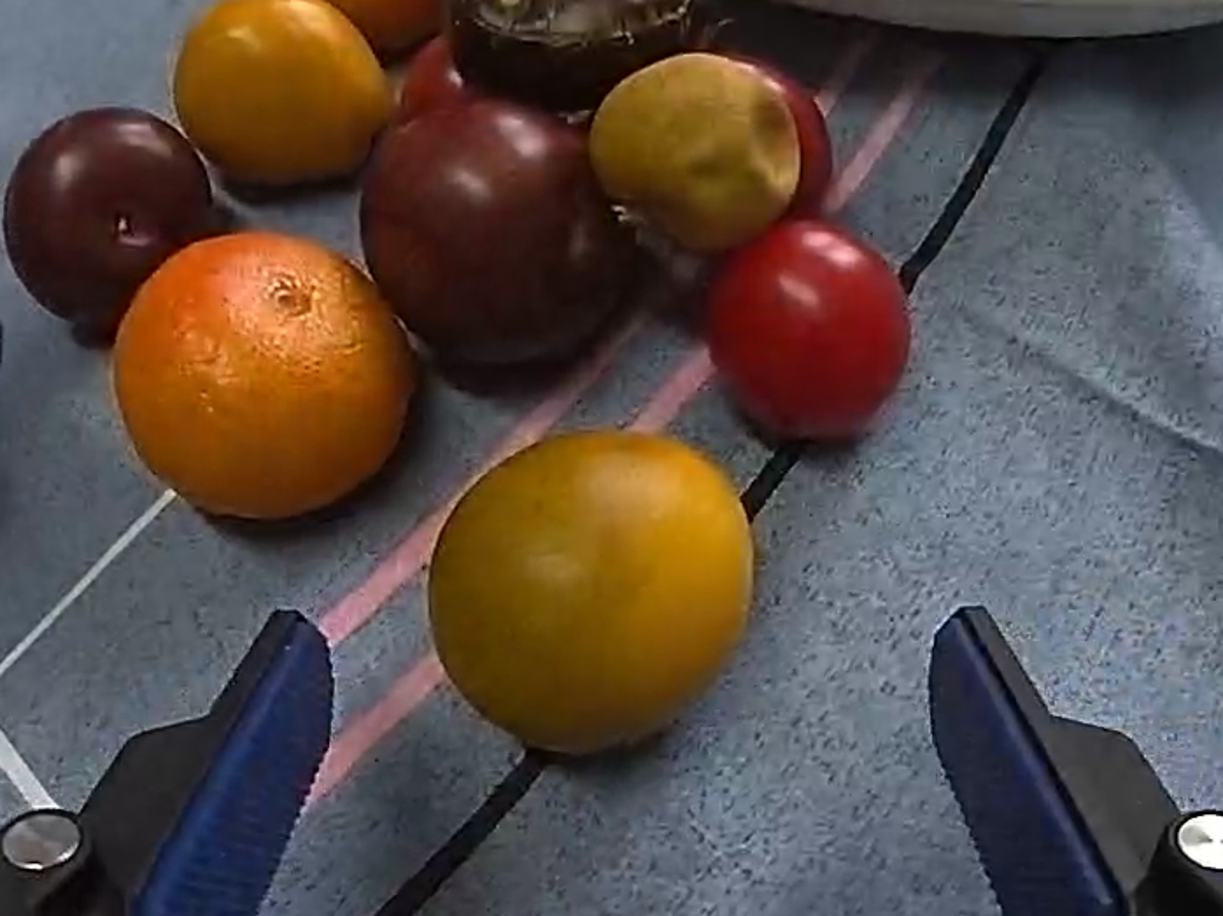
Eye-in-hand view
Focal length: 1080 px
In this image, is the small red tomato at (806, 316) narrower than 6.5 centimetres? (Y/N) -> Y
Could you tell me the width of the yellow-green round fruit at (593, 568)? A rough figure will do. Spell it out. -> Four centimetres
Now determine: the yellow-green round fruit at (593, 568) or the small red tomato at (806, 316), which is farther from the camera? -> The small red tomato
